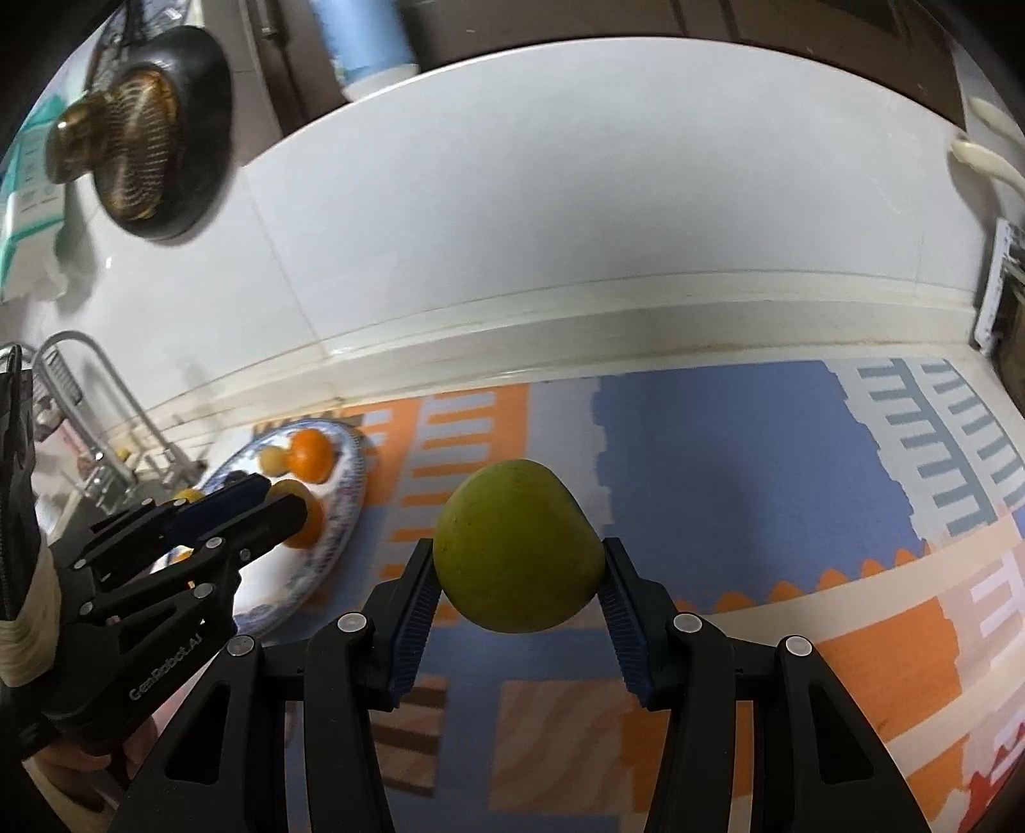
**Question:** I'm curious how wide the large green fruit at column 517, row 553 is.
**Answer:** 1.7 inches

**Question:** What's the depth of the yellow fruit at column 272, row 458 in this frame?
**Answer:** 11.1 inches

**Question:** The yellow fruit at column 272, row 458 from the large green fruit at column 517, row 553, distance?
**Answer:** 10.9 inches

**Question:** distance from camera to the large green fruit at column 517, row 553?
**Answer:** 3.7 inches

